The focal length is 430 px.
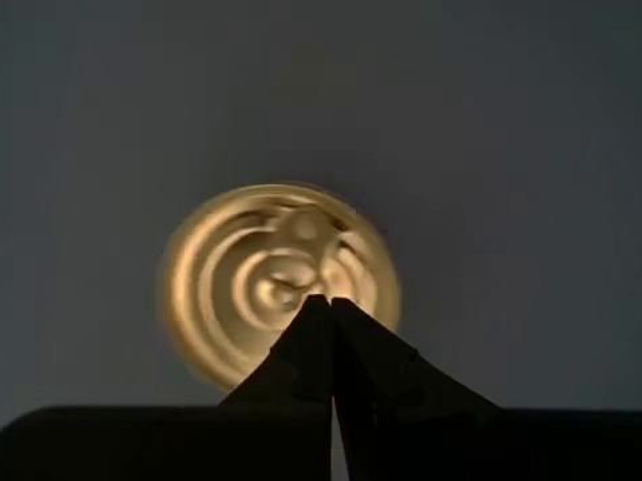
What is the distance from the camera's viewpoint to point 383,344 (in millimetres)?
79

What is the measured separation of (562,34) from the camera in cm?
17.0

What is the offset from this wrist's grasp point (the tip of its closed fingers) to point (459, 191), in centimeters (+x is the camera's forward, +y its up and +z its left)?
(7.8, 4.1, -5.5)

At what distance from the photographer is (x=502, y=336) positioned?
0.203m

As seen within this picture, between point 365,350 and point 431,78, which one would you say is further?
point 431,78

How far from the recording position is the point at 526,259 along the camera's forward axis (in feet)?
0.633

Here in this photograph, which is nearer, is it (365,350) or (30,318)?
(365,350)

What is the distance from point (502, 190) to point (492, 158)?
1.4 centimetres

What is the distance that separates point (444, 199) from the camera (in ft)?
0.620

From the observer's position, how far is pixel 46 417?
3.4 cm

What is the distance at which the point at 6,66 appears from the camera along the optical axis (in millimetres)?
184

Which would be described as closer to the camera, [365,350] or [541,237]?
[365,350]

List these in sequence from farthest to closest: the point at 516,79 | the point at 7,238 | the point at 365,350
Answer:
1. the point at 7,238
2. the point at 516,79
3. the point at 365,350

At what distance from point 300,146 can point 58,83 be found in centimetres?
11.2

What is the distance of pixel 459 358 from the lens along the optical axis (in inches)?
8.14

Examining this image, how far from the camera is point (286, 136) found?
0.186 metres

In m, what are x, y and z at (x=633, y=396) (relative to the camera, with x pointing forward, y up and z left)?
(0.206, -0.072, -0.143)

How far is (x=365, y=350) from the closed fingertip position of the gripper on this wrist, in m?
0.033

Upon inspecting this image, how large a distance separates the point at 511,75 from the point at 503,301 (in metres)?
0.096

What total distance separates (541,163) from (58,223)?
220 millimetres

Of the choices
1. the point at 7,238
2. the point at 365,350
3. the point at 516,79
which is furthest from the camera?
the point at 7,238

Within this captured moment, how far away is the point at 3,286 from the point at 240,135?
149 millimetres

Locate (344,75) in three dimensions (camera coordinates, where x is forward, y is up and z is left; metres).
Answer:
(0.179, 0.068, -0.009)

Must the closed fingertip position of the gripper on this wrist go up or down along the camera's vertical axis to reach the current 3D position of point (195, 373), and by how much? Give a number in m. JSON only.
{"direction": "down", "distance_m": 0.048}

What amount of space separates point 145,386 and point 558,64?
0.241 metres

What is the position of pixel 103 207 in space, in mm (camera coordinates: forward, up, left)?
(199, 16, 103)

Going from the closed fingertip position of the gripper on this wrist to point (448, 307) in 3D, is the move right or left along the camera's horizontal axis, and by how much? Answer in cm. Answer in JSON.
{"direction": "right", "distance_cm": 5.5}
